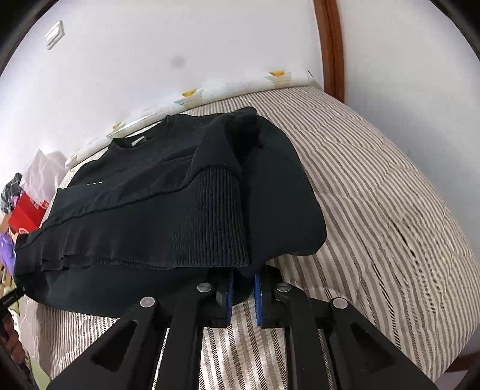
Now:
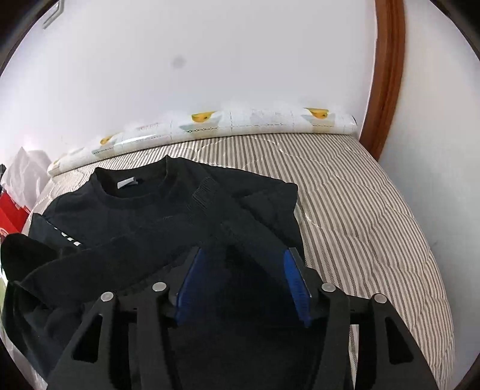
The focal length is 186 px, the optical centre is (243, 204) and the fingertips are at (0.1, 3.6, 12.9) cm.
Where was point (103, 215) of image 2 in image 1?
[121, 163]
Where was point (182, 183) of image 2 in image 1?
[178, 125]
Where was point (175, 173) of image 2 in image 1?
[173, 122]
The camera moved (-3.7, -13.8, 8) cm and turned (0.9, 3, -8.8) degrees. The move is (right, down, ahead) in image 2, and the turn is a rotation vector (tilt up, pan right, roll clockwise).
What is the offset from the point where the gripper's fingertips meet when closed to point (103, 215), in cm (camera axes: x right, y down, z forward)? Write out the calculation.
Same point in image 1: (121, 163)
Lens distortion: too large to triangulate
Depth by eye ≈ 21.5 cm
Right of the camera ≈ -20.5 cm
Down from the camera ≈ 1.7 cm
From the fingertips = (right, down, depth) - fingertips = (-20.5, 1.7, 21.5) - (0.1, 3.6, 12.9) = (-20.6, -1.9, 8.6) cm
Between the fingers? no
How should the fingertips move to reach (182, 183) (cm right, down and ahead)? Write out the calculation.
Same point in image 1: (178, 125)
Lens distortion: too large to triangulate
Depth by eye ≈ 23.8 cm
Right of the camera ≈ -8.1 cm
Down from the camera ≈ -2.8 cm
From the fingertips = (right, down, depth) - fingertips = (-8.1, -2.8, 23.8) - (0.1, 3.6, 12.9) = (-8.2, -6.4, 10.9) cm
Between the fingers? no
